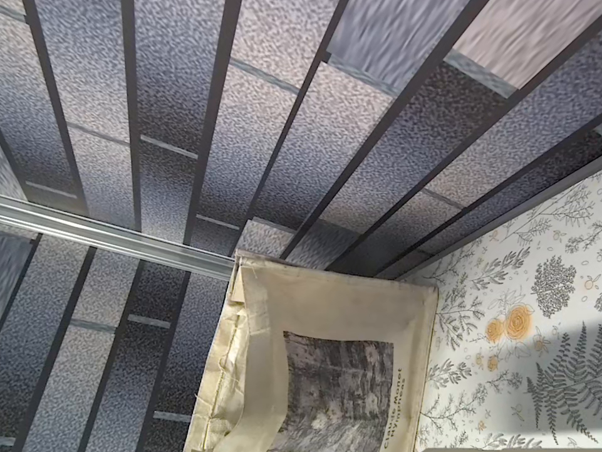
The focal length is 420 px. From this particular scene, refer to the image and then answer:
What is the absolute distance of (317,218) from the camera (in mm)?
694

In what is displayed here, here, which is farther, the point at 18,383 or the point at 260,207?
the point at 18,383

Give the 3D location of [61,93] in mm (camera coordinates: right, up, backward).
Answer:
(-271, 139, -561)

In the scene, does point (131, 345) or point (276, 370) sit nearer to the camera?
point (276, 370)

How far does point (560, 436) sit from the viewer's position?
1.156 feet

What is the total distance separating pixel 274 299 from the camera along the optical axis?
550 mm

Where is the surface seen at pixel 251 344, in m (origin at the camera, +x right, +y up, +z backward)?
(-0.054, -0.131, -0.499)

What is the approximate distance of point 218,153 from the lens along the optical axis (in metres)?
0.60

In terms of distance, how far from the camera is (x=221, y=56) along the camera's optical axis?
45.8cm

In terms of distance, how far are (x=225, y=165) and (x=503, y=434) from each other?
0.48m

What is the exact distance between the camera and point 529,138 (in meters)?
0.45

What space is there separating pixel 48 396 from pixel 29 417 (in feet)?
0.12

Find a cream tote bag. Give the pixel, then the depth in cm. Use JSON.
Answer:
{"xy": [317, 370], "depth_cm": 51.7}

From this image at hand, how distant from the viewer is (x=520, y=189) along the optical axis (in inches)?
20.44

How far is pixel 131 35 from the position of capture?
463mm

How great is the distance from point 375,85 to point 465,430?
39.5cm

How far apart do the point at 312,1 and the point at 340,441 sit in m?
0.46

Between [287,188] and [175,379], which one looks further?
[175,379]
